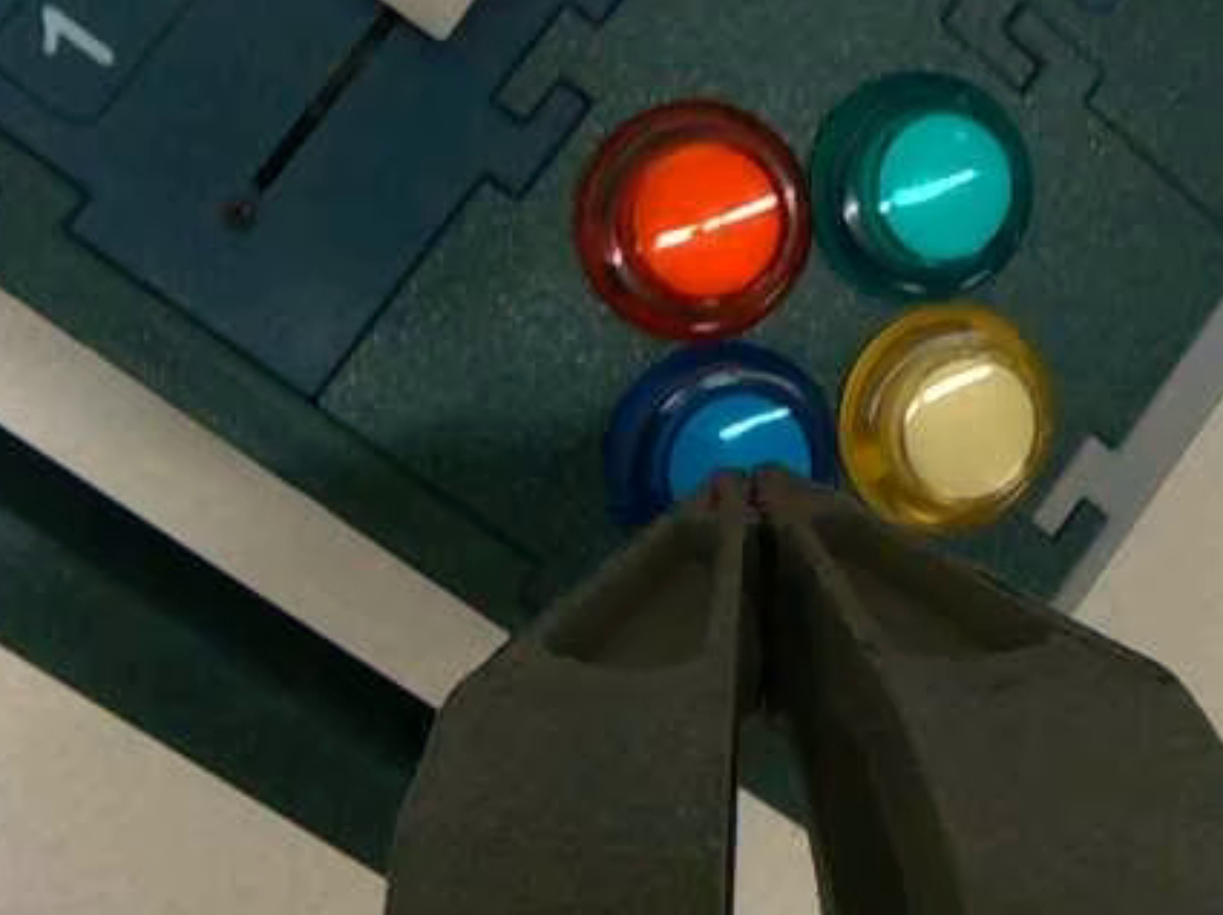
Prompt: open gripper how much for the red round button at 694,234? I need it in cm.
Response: 3.2 centimetres

